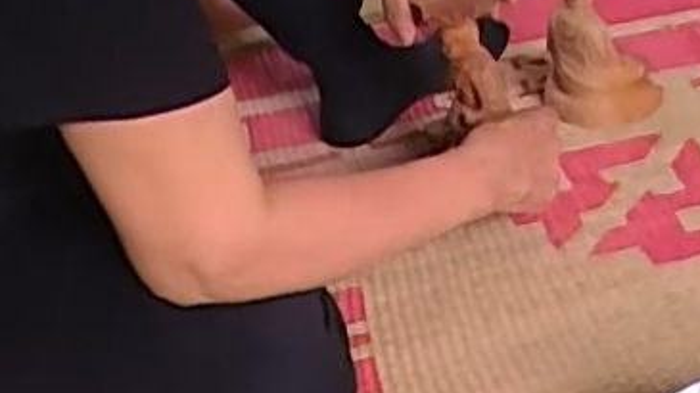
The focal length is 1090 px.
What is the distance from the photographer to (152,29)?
581 millimetres

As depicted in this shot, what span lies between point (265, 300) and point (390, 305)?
17.9 centimetres

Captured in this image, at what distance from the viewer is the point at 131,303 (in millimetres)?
676

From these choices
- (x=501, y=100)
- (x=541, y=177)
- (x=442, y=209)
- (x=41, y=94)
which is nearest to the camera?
(x=41, y=94)

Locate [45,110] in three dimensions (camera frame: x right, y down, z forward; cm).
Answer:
(-16.6, -4.8, 61.9)

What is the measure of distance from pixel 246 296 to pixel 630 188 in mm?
405

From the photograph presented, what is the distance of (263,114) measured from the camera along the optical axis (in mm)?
1123

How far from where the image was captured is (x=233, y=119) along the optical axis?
617 millimetres

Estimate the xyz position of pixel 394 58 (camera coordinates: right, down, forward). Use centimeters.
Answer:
(4.2, -12.9, 101.9)

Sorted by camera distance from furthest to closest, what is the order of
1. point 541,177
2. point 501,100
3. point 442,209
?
point 501,100 → point 541,177 → point 442,209

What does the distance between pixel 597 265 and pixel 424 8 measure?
246mm

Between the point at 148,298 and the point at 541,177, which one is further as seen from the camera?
the point at 541,177

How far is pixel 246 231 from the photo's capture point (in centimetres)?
64.3

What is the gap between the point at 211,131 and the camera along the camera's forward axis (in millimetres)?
594

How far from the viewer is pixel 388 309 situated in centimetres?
83.8

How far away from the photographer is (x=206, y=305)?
26.59 inches

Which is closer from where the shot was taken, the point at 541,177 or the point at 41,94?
the point at 41,94

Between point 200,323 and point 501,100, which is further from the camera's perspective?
point 501,100

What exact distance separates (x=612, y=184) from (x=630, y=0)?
1.377 ft

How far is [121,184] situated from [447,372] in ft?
0.940

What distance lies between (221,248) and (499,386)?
0.773ft

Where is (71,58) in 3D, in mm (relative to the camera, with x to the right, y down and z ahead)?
(-146, -74, 594)

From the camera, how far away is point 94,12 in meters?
0.573
